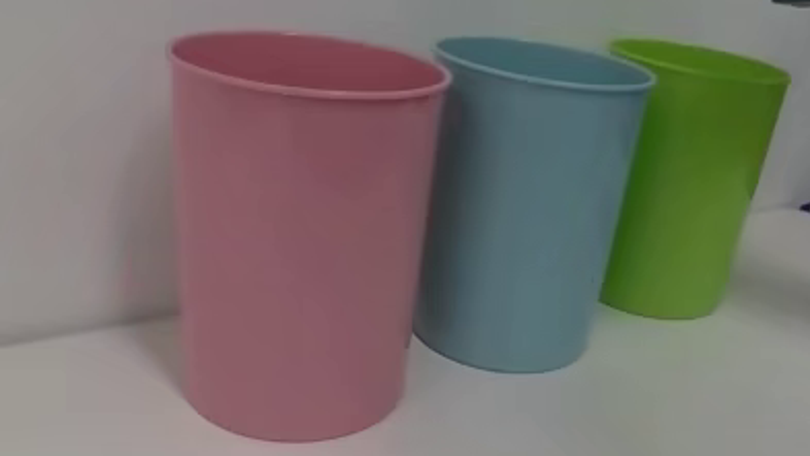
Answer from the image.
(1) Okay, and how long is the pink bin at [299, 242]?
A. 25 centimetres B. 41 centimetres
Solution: A
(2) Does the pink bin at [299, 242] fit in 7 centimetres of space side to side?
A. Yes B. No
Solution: B
